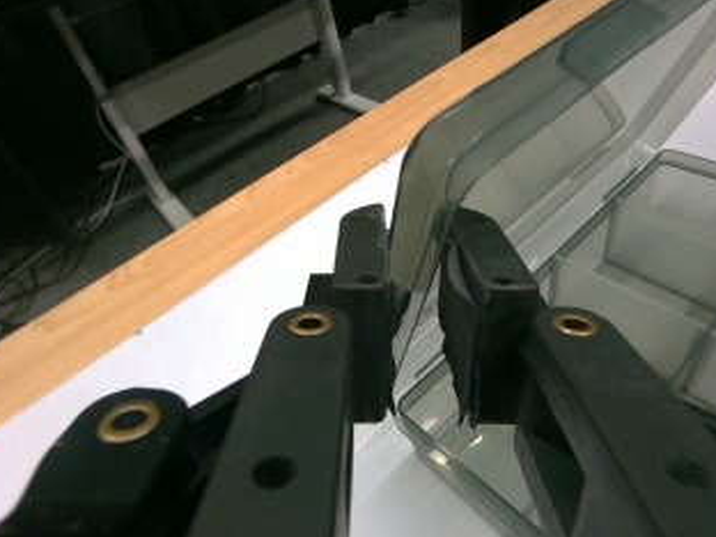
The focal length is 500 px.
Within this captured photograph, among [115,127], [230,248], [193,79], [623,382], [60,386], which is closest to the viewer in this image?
[623,382]

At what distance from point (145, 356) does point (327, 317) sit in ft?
0.781

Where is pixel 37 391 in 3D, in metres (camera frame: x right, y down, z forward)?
(-0.192, 0.074, 0.307)

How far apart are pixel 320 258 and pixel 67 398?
15.6 cm

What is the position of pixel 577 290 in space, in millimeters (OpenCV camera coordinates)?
(96, 10, 213)

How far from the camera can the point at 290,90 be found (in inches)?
82.46

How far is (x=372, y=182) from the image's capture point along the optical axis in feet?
1.149

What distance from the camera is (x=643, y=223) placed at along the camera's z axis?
0.226 metres

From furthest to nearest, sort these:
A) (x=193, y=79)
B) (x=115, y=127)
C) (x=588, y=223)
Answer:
(x=193, y=79)
(x=115, y=127)
(x=588, y=223)

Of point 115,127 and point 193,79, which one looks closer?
point 115,127

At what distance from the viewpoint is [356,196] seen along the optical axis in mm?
343

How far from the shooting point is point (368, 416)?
8.7 centimetres

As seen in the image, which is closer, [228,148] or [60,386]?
[60,386]

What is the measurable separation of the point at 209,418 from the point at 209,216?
0.346 meters

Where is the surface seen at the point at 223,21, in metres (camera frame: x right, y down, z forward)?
(-0.476, -0.878, 1.787)

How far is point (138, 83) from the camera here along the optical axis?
1447 mm

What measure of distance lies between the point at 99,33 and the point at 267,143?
589 mm

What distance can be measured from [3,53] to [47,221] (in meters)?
0.524

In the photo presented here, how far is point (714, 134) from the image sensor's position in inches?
12.21

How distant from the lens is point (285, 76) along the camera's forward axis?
7.235ft

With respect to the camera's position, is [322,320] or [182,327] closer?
[322,320]

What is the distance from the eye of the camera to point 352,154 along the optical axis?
0.422m

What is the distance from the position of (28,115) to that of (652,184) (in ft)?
5.764
